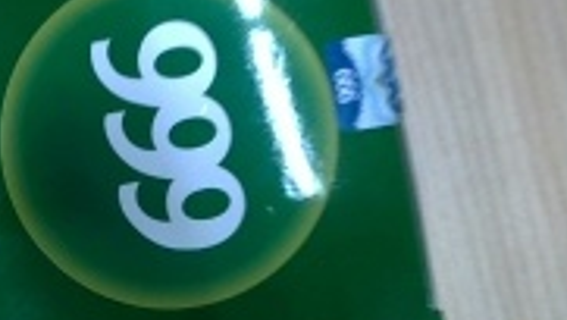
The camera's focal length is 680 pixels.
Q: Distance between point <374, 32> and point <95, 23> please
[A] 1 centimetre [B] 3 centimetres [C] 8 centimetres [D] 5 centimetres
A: [D] 5 centimetres
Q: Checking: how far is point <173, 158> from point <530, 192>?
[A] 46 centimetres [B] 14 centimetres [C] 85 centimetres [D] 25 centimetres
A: [B] 14 centimetres
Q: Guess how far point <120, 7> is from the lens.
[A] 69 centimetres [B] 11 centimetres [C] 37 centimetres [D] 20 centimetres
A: [B] 11 centimetres
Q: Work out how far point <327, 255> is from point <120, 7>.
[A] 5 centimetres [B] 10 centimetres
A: [A] 5 centimetres
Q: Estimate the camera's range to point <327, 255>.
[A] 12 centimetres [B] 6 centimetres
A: [A] 12 centimetres
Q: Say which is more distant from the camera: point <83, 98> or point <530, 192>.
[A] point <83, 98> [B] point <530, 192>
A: [B] point <530, 192>
